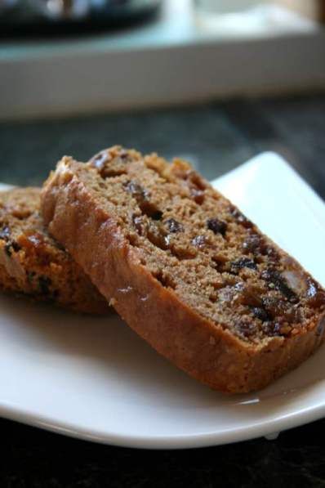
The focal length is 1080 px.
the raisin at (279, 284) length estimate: 1.4 cm
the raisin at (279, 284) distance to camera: 34.4 cm
